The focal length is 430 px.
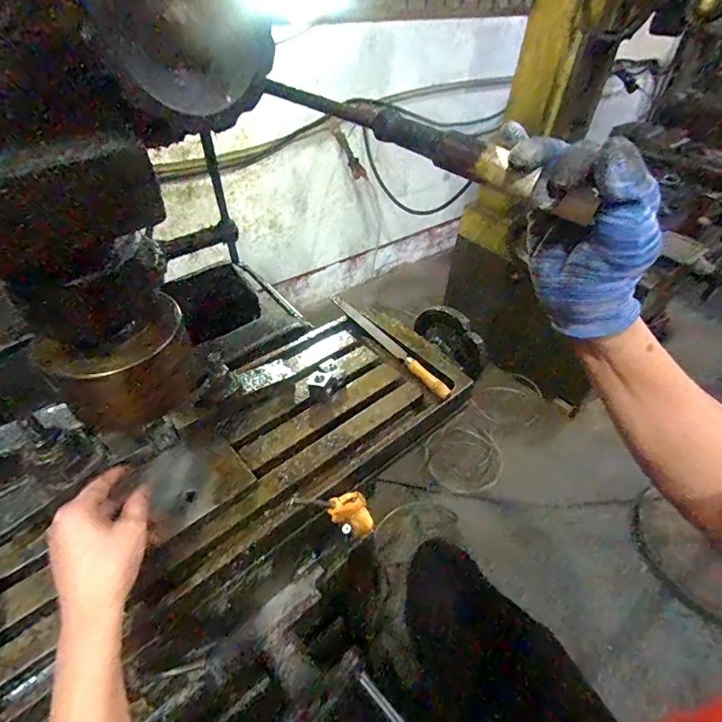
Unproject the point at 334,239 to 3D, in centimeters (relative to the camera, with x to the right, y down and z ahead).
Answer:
(-12.6, -56.5, 199.3)

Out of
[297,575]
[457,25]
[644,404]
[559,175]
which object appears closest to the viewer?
[559,175]

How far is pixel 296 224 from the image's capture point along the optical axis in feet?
6.06

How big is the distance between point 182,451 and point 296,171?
148.2cm

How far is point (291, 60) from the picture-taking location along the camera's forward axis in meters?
1.97

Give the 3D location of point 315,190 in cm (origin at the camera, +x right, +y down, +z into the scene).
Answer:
(-19.4, -71.9, 180.1)

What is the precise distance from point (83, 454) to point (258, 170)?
1441 millimetres

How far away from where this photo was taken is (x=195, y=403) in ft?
1.73

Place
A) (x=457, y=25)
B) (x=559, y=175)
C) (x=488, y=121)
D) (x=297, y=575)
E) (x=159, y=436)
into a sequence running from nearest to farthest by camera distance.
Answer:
(x=559, y=175) → (x=159, y=436) → (x=297, y=575) → (x=457, y=25) → (x=488, y=121)

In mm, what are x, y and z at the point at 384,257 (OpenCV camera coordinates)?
(131, -568, 2341)

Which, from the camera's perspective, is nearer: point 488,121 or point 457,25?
point 457,25

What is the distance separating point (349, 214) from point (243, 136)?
0.60 meters

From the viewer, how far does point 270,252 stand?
5.999 feet

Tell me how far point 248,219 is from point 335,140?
466mm

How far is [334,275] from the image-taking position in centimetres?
218.2

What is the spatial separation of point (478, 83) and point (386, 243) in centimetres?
81.7

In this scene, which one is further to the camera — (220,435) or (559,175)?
(220,435)

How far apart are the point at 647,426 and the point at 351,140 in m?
1.79

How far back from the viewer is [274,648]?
1.741 ft

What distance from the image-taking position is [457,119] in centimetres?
208.6

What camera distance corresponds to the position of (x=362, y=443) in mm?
560

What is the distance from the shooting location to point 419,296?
2116 mm
